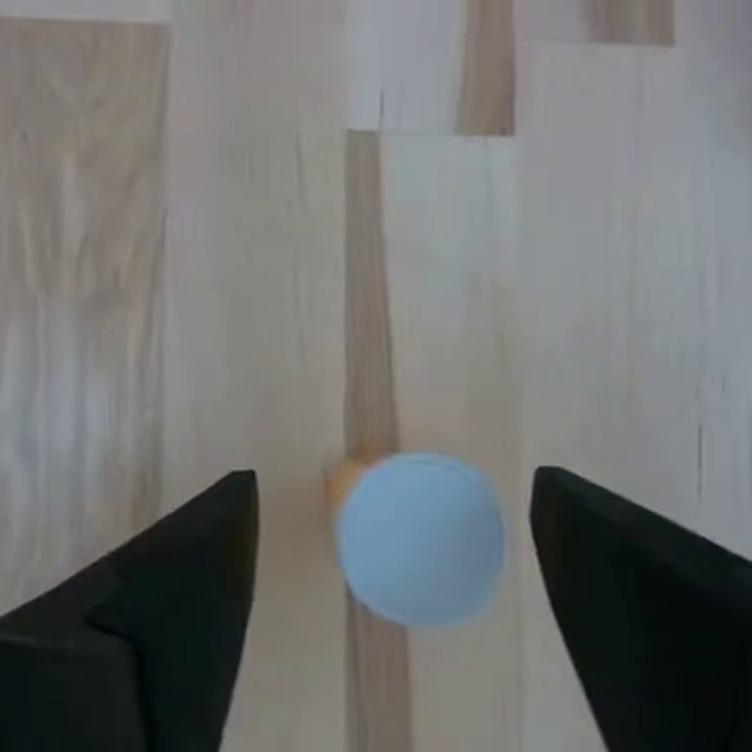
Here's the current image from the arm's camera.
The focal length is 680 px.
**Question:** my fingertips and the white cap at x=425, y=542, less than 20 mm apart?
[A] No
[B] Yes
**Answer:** [B]

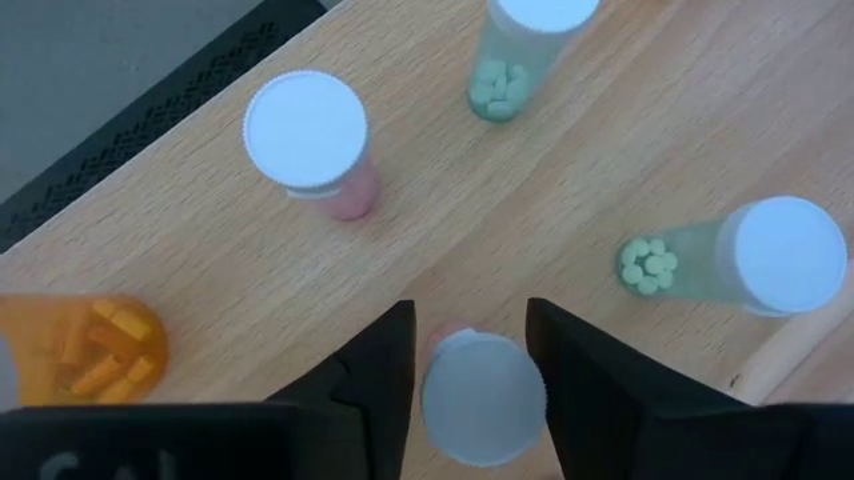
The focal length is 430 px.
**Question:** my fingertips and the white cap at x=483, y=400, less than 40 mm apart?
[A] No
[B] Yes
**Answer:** [B]

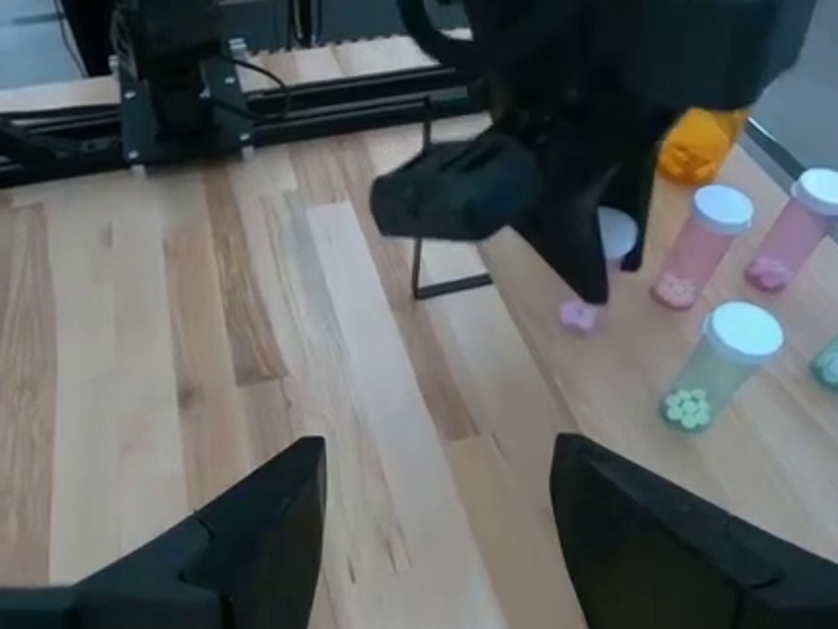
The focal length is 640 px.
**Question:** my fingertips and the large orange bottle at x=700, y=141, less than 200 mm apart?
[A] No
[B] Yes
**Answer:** [A]

